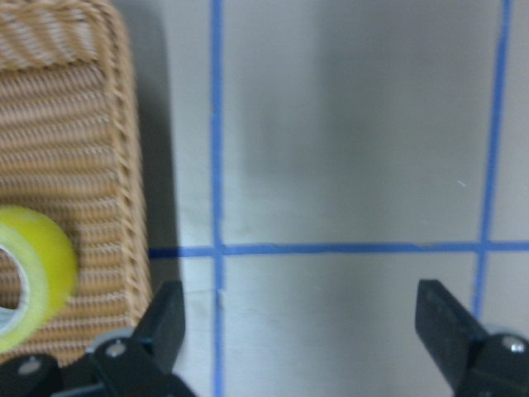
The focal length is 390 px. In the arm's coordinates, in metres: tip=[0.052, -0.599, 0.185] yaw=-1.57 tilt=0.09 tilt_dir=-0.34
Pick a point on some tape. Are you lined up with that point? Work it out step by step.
Tape: pixel (39, 248)
Going straight down, the gripper lands at: (282, 215)
Error right in the image: about -0.198 m
Error up in the image: about -0.017 m
Image right, in the arm's axes = (cos(yaw), sin(yaw)) = (cos(-1.57), sin(-1.57)) = (0.001, -1.000)
Image up, in the arm's axes = (-sin(yaw), cos(yaw)) = (1.000, 0.001)
Move = error right * image right + error up * image up = -0.198 * (0.001, -1.000) + (-0.017) * (1.000, 0.001) = (-0.017, 0.198) m
Target = tip + move = (0.052, -0.599) + (-0.017, 0.198) = (0.035, -0.401) m
Length of the move = sqrt((-0.017)^2 + 0.198^2) = 0.199 m
Lined up (within 0.02 m)? 0.199 >= 0.02, so no
